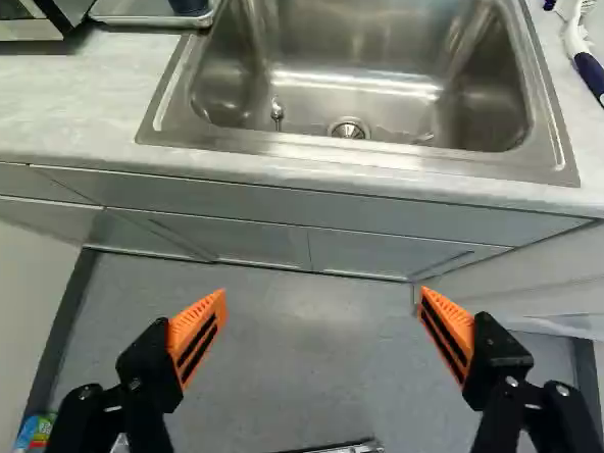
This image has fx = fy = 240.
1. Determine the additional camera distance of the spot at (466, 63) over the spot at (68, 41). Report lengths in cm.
7.1 cm.
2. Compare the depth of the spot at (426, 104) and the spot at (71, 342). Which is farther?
The spot at (71, 342).
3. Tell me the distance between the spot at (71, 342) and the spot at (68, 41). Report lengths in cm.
115.2 cm.
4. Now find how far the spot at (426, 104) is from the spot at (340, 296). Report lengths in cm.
78.5 cm.
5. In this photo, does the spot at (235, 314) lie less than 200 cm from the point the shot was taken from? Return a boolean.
True
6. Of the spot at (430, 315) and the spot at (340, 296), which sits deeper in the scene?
The spot at (340, 296).
